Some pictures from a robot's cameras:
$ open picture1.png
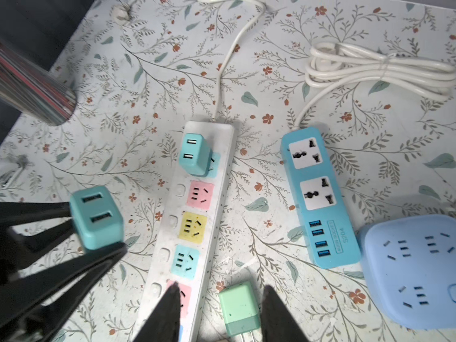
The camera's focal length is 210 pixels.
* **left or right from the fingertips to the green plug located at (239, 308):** right
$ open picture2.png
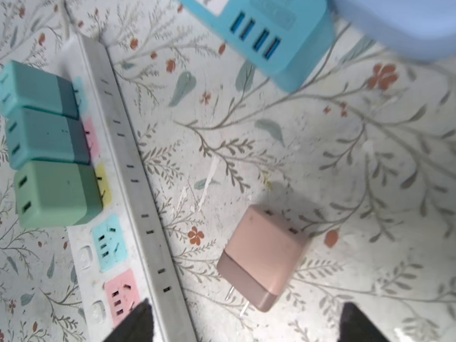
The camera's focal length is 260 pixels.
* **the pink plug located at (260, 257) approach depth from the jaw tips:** 2 in
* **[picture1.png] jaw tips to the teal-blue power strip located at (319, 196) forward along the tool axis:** 6 in
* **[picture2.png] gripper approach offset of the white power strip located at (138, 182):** 5 in
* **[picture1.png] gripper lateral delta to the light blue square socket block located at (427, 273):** 8 in to the right
